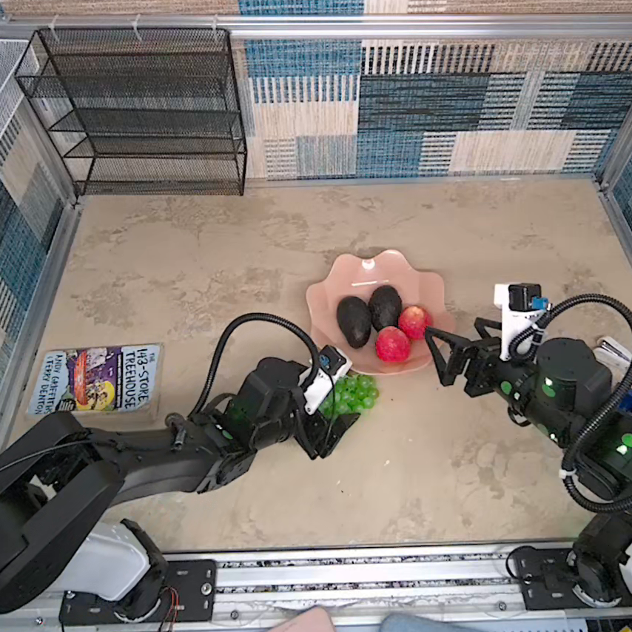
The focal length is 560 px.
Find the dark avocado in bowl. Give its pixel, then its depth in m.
(385, 303), 0.970 m
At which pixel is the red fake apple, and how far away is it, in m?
(392, 345), 0.907 m
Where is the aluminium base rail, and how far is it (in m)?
(368, 590), 0.764 m
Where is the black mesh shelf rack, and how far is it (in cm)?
(130, 112), 112.9 cm
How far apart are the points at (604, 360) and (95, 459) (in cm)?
82.1
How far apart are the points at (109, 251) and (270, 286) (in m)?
0.34
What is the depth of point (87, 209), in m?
1.20
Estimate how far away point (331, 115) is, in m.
1.15
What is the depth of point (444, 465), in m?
0.86
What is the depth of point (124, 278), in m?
1.08
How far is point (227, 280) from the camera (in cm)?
107.5
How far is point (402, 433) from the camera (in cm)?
89.2
